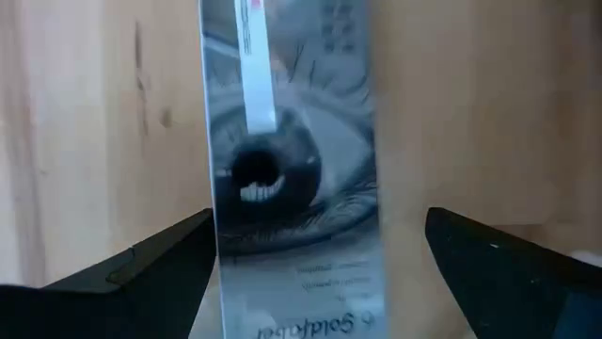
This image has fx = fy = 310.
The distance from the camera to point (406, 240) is 11.8 centimeters.
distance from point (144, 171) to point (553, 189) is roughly 15.9 centimeters
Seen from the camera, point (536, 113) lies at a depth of 11.6 centimeters.
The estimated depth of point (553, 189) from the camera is 11.8 centimeters.
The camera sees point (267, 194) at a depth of 9.5 centimeters.
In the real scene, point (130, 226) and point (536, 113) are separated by 16.3 centimeters, point to point.
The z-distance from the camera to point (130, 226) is 11.7 centimeters.
